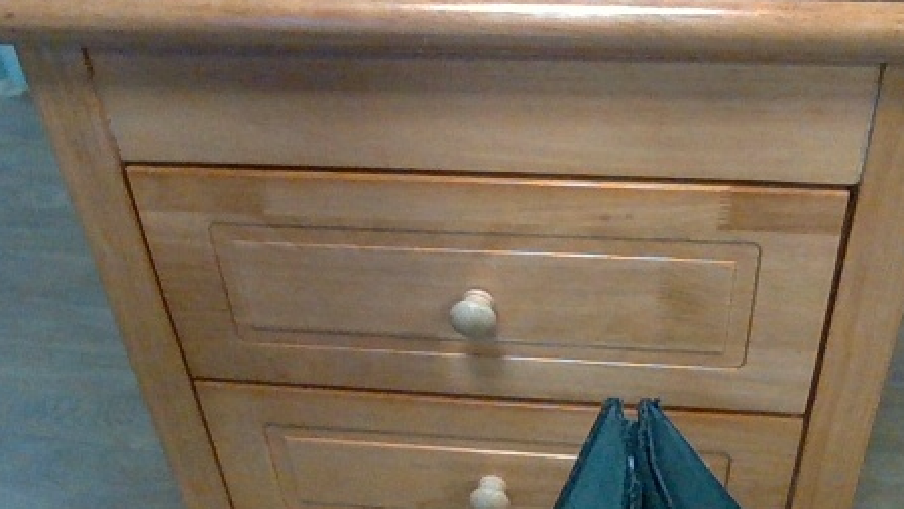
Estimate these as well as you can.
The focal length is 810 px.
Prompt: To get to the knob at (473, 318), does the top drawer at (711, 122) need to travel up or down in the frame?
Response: down

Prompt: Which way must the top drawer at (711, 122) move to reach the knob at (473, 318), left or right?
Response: left

